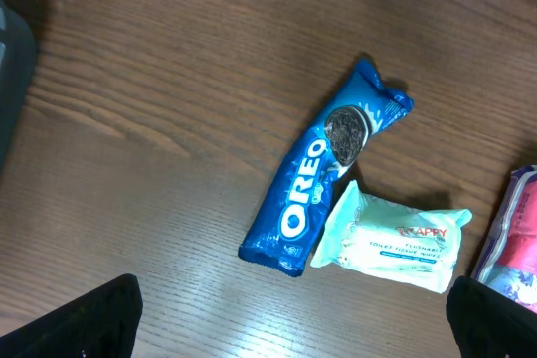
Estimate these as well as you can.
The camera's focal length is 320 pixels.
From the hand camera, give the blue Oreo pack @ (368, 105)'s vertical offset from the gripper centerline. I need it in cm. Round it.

1cm up.

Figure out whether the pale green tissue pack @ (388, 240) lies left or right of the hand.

Right.

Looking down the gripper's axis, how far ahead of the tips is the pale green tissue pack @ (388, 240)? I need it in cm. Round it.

Approximately 14cm.

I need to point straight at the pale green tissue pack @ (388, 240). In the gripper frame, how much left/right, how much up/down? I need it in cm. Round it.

8cm right and 9cm down.

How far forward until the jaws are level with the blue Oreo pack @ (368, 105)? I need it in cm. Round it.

Approximately 19cm.

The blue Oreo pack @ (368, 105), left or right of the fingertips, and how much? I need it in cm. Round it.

6cm right.

